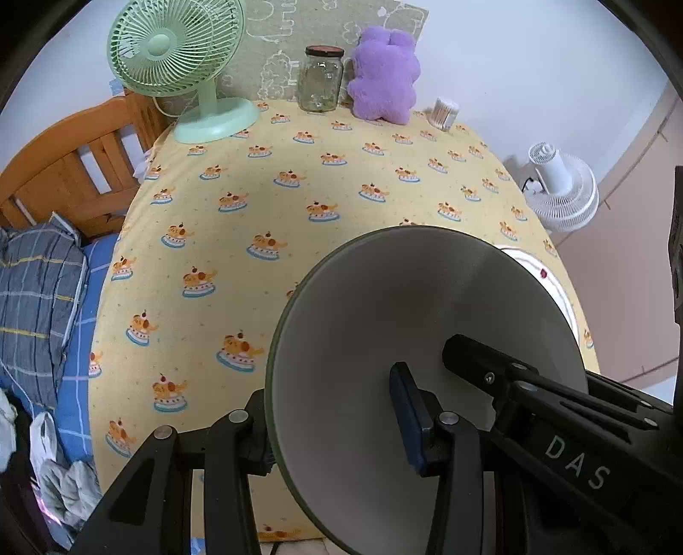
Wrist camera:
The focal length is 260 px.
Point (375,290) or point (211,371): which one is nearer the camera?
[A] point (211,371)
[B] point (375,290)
[B]
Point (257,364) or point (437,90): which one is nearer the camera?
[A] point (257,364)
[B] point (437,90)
[A]
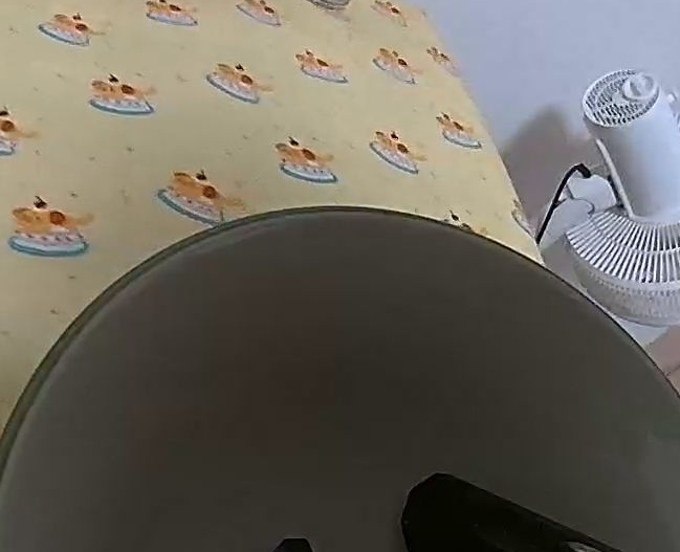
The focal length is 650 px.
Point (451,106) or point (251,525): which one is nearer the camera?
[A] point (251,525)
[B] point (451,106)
[A]
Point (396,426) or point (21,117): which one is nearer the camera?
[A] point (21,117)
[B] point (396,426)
[B]
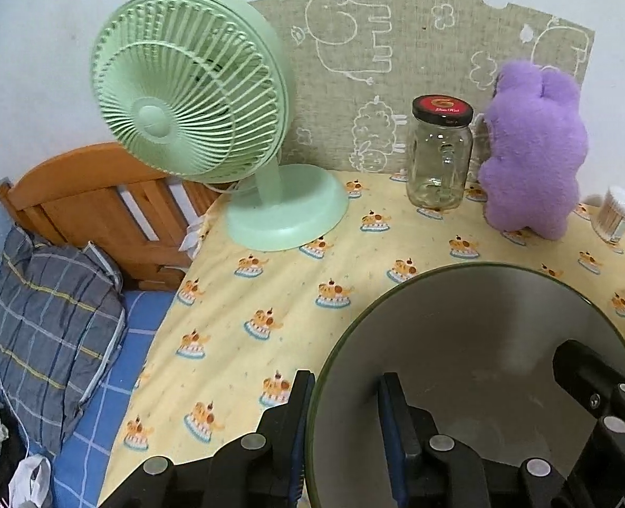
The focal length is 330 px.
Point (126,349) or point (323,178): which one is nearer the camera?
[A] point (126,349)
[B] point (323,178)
[B]
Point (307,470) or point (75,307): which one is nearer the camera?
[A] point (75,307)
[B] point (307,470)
[B]
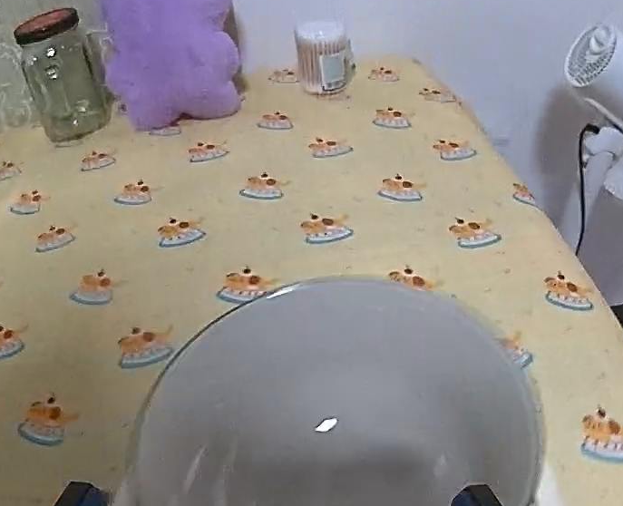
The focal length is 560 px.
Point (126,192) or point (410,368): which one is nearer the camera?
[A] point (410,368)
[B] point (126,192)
[A]
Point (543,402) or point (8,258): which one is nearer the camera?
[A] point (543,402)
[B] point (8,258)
[A]
